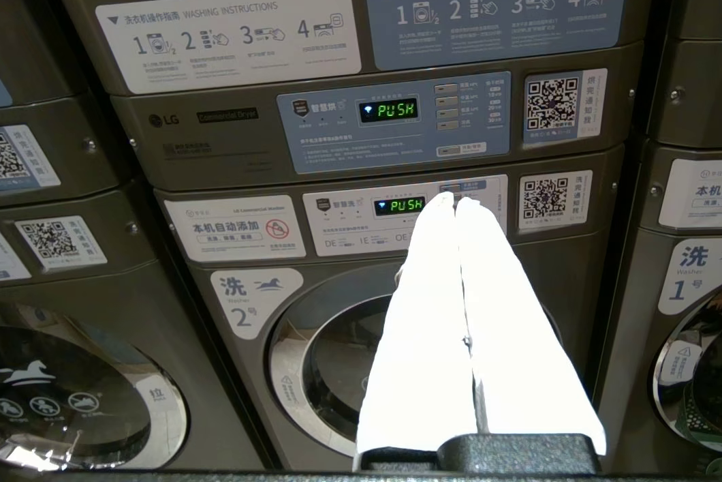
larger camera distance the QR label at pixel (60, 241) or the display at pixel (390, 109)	The QR label.
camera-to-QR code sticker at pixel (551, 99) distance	56 cm.
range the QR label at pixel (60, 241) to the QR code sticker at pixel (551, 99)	72 cm.
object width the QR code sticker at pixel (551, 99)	6 cm.
